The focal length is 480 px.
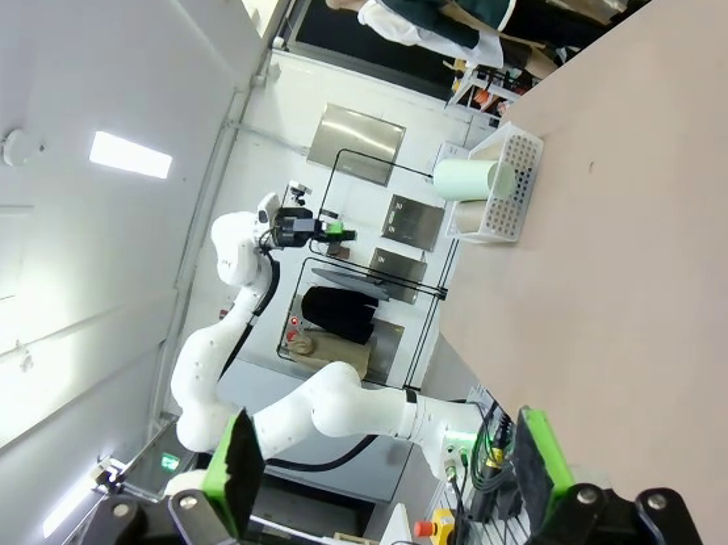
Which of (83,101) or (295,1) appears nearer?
(83,101)

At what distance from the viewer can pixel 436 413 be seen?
1.007 meters

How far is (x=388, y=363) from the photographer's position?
4.327 meters

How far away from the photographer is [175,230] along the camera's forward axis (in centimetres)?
349.2

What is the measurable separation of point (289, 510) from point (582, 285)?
471.1cm

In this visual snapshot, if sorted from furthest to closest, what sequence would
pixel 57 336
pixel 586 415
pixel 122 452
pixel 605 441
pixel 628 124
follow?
pixel 122 452
pixel 57 336
pixel 628 124
pixel 586 415
pixel 605 441

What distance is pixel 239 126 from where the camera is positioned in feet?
13.778

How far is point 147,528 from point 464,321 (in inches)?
35.61

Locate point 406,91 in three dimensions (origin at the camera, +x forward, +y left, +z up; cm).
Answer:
(426.0, -39.2, 170.8)

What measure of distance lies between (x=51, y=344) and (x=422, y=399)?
2083 mm

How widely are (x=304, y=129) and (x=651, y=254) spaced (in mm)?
4127

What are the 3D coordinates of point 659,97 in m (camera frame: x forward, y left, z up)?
(0.435, -0.327, 0.196)

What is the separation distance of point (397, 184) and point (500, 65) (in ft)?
6.575

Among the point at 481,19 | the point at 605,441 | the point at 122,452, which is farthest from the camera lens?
the point at 122,452

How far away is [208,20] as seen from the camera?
276.8cm

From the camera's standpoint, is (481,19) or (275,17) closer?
(481,19)

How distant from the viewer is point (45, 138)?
1.677 meters

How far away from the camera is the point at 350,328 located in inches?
160.29

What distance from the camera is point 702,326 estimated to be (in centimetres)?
30.2

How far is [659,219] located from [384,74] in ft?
14.015

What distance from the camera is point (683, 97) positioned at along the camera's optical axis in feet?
1.265

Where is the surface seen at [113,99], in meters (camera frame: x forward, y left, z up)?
(2.107, 1.291, 0.885)

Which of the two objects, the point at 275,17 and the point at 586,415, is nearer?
the point at 586,415
